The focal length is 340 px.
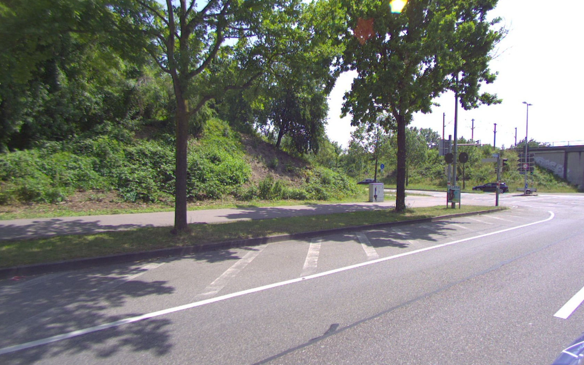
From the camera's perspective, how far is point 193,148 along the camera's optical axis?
19343 mm

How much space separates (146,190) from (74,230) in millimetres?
5165

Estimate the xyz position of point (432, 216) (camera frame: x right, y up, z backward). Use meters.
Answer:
(5.82, -1.34, -14.09)

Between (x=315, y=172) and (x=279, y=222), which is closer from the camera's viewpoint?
(x=279, y=222)

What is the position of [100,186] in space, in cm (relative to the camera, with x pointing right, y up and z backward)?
(-750, -14, -1361)

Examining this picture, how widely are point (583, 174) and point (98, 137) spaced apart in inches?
2601

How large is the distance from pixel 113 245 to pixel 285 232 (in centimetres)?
407

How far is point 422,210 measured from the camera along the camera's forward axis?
1551 centimetres

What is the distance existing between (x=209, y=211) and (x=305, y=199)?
24.5 feet

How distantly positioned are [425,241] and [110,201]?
11.1 metres

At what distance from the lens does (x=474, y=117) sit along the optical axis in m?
77.7

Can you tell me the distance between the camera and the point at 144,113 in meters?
20.7

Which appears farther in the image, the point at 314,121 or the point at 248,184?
the point at 314,121

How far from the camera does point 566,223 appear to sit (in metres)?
12.6

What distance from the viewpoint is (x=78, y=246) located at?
23.2 ft

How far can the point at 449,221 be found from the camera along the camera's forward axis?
13.4 metres

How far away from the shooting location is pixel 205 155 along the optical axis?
18.7 metres

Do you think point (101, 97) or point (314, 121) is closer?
point (101, 97)

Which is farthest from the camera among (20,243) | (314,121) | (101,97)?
(314,121)

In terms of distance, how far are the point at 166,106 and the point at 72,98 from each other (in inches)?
181

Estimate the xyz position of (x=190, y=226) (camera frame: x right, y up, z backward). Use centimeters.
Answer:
(-259, -108, -879)

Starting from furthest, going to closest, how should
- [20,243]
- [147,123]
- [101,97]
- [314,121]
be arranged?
[314,121] → [147,123] → [101,97] → [20,243]

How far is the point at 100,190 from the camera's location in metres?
13.5
